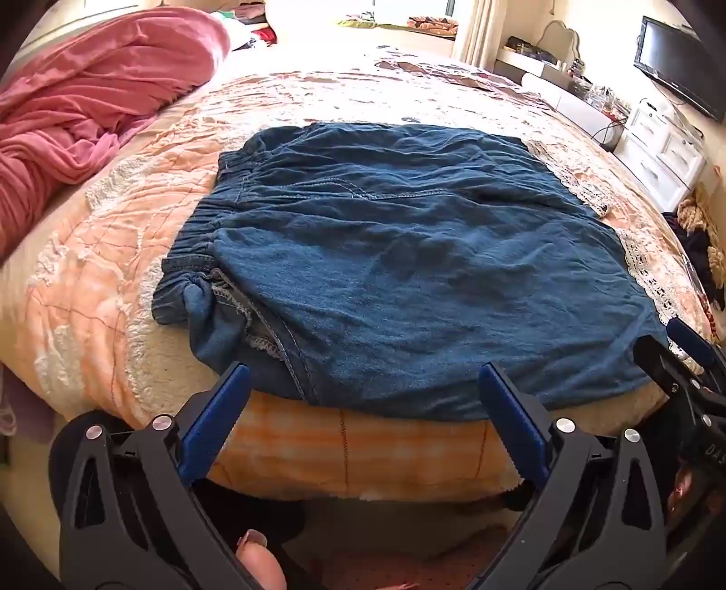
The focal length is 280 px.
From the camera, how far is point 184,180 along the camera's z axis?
24.3 centimetres

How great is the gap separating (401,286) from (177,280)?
13.1 centimetres

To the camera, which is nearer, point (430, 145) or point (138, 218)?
point (138, 218)

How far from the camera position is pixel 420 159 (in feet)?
0.90

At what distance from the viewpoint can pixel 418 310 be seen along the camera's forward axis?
0.15 meters

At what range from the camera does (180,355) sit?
13.6cm

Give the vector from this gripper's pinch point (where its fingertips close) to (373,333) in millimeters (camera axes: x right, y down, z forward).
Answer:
(6, -13, 6)

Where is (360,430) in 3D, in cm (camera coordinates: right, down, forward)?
(-0.1, 7.2, 13.1)

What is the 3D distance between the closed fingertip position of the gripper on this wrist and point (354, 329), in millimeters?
17

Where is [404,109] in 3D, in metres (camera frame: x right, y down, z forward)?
(0.075, -0.322, 0.421)

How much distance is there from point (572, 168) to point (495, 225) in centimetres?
36.1

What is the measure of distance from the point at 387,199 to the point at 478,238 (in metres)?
0.08

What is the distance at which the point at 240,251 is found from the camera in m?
0.14

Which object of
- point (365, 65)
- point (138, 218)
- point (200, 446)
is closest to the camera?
point (200, 446)

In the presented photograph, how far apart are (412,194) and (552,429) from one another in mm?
200

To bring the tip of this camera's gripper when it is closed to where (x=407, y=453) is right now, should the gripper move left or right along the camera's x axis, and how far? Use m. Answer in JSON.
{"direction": "right", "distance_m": 0.024}

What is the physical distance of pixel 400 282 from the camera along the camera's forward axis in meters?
0.16

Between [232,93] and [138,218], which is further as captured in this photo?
[232,93]

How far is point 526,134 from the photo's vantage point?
1.450ft

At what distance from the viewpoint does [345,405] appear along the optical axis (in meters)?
0.12

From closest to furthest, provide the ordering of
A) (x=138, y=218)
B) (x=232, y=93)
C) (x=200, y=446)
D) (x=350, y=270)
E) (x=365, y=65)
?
(x=200, y=446) → (x=350, y=270) → (x=138, y=218) → (x=232, y=93) → (x=365, y=65)

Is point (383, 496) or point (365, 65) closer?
point (383, 496)

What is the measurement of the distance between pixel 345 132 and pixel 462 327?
0.765 ft

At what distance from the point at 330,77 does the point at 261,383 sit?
28.52 inches

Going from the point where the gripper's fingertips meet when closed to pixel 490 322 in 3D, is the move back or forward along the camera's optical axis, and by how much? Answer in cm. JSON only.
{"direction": "forward", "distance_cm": 2.3}

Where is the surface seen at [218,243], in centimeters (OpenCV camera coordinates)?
(-8.2, -2.6, 14.4)

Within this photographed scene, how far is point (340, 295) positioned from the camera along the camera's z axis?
0.15 m
